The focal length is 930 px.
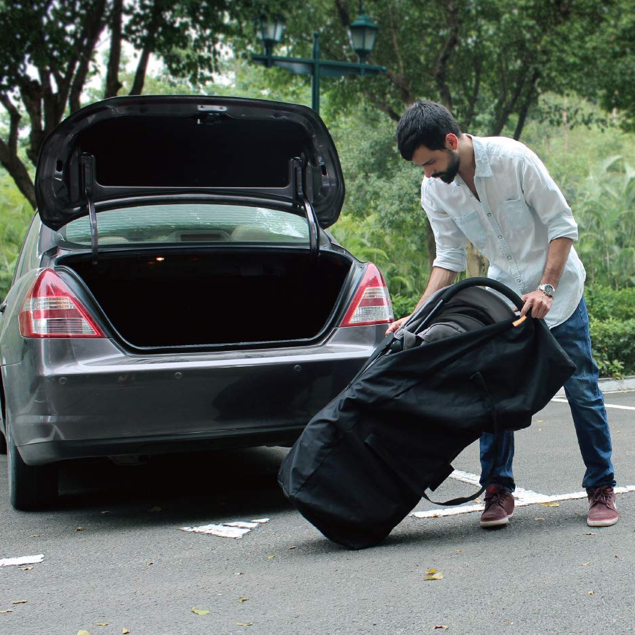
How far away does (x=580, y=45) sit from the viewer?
15.8 metres

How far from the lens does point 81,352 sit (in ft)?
13.1

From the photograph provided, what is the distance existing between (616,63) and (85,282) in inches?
551

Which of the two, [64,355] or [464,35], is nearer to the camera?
[64,355]

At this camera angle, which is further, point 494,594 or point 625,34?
point 625,34

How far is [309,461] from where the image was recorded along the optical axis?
351 cm

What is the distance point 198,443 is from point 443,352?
1.22m

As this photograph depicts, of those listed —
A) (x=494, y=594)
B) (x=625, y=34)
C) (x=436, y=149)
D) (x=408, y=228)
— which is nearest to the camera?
(x=494, y=594)

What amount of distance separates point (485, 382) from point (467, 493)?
1.41 meters

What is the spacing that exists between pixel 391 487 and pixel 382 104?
56.4 ft

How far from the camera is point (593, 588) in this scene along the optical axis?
119 inches

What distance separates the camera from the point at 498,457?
4017 millimetres

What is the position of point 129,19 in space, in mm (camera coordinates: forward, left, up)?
(12784, 2560, 4067)

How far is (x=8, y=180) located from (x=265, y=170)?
105 ft

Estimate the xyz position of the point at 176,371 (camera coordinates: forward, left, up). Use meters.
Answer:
(4.02, 0.61, -0.24)

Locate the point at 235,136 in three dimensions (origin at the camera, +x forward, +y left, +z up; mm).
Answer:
(4752, 417, 922)

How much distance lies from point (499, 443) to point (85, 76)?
10.5m

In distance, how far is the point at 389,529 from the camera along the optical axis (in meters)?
3.66

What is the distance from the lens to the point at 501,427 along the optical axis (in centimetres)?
353

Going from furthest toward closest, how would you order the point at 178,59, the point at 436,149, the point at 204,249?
the point at 178,59, the point at 204,249, the point at 436,149

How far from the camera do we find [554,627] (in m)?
2.69

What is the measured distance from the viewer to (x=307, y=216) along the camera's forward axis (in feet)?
15.9

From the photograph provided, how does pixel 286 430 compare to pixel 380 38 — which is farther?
pixel 380 38
